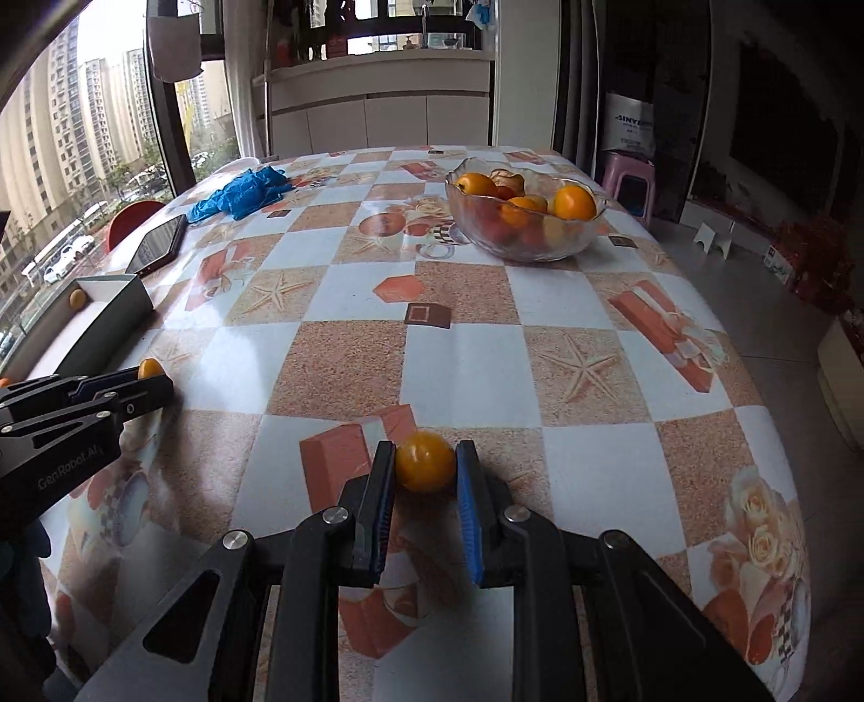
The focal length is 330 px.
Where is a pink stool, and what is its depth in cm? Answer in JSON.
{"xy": [625, 171], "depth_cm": 116.3}
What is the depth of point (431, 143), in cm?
130.8
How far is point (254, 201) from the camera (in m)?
0.328
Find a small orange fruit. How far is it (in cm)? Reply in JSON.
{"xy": [574, 203], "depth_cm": 19.7}
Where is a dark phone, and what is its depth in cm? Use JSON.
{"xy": [160, 244], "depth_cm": 29.0}
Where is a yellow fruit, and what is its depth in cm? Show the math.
Location: (424, 457)
Edges: (425, 431), (425, 492)
Apparent size = 492 - 431 = 61 px
Actual size ≈ 2.1 cm
Depth = focal length · actual size / apparent size = 330 · 2.1 / 61 = 11.4 cm
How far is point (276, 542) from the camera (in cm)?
6.7
